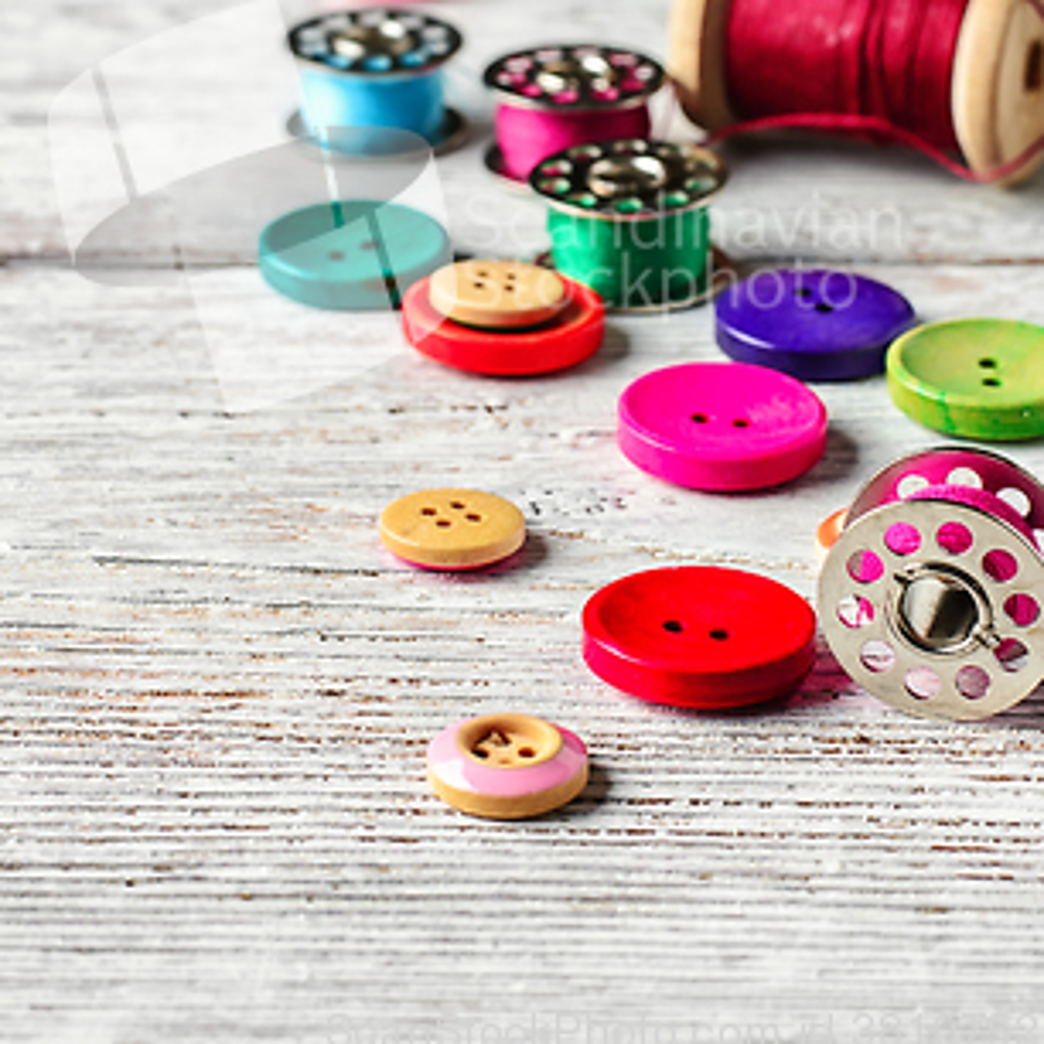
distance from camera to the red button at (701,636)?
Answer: About 290 millimetres
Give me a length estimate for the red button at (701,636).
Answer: About 21 millimetres
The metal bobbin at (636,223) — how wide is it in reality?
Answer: About 23 millimetres
